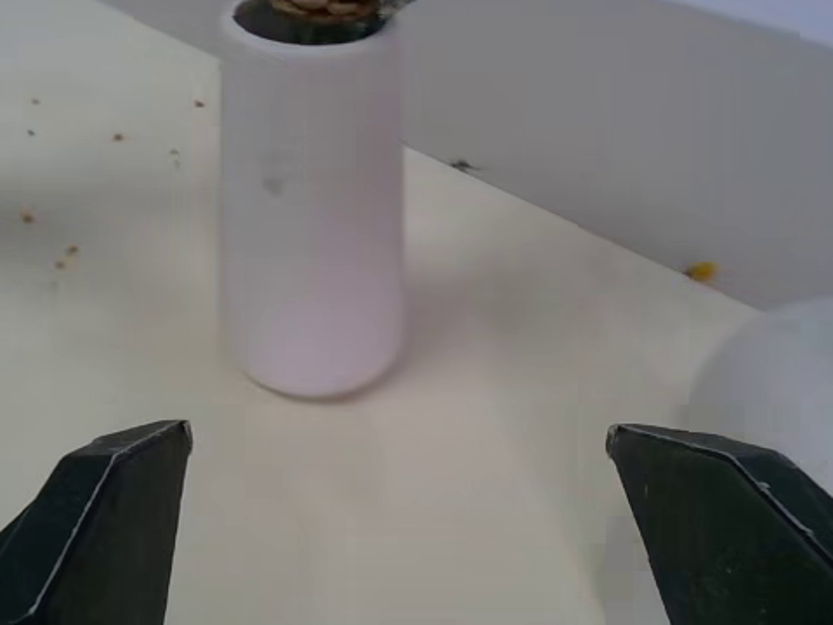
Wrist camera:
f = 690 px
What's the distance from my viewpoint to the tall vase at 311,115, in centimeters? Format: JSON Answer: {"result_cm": 20.8}
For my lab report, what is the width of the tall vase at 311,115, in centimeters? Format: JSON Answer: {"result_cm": 6.5}
